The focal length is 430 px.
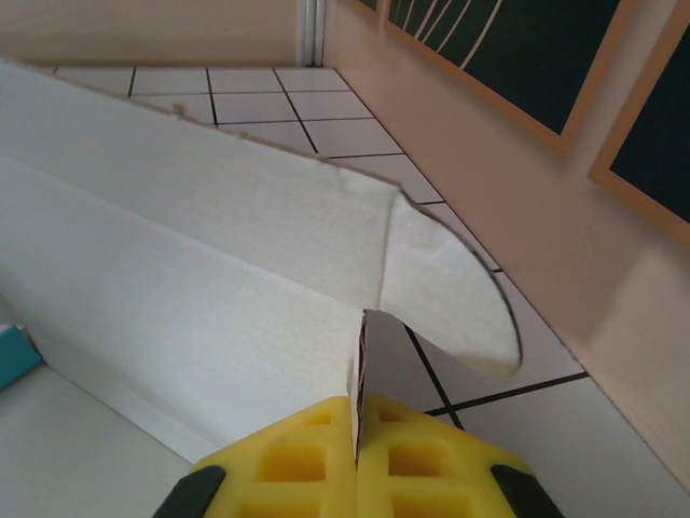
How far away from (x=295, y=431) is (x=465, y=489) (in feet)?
0.100

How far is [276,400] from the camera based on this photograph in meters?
0.123

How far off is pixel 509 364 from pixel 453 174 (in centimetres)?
34.3

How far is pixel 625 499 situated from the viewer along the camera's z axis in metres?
0.210

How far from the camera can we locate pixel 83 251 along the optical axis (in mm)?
140

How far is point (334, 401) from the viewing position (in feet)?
0.282

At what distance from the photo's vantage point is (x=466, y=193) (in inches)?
14.77

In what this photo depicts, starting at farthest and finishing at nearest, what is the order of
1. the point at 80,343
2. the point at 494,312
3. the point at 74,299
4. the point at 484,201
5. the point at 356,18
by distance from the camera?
the point at 356,18 > the point at 484,201 > the point at 80,343 > the point at 74,299 > the point at 494,312

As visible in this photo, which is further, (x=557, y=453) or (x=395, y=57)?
(x=395, y=57)

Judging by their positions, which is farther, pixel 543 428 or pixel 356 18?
pixel 356 18

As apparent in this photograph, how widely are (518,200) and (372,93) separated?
312 mm

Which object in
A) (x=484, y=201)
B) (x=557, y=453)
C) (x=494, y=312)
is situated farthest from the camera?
(x=484, y=201)

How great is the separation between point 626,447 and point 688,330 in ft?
0.241

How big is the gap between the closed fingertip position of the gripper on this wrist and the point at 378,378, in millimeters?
163

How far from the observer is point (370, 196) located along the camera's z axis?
7.0cm

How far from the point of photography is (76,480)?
195 millimetres

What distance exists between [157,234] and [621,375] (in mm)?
258

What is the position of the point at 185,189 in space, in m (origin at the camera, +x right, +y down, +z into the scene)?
(-0.035, -0.016, 0.094)

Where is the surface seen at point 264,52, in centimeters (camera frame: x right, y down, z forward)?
(-14.0, -37.0, 74.2)

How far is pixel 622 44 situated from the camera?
221mm

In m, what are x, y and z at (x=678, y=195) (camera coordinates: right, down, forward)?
(0.161, -0.032, 0.203)

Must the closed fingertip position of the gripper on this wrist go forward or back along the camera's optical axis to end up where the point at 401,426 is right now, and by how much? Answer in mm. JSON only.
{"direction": "back", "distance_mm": 18}

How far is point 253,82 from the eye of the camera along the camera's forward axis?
61.2cm

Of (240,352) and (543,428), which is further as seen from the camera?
(543,428)

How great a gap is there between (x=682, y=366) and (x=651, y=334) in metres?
0.020

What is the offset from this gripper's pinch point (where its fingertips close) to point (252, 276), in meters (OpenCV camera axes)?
(-0.023, -0.031, 0.005)

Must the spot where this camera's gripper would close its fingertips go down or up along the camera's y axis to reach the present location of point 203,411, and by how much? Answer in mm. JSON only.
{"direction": "down", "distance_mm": 21}
